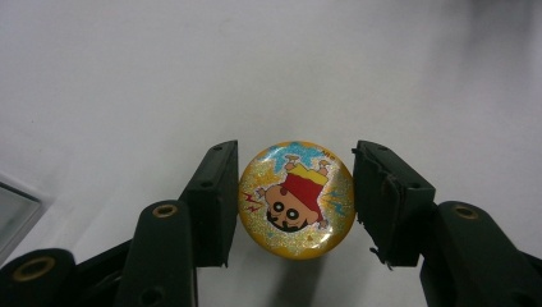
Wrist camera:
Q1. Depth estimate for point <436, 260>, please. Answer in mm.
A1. About 65 millimeters

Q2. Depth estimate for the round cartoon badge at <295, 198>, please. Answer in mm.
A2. About 88 millimeters

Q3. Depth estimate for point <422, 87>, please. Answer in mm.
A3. About 166 millimeters

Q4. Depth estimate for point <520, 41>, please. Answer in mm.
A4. About 180 millimeters

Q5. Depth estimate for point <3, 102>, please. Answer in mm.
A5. About 167 millimeters

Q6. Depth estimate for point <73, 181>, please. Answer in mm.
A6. About 142 millimeters

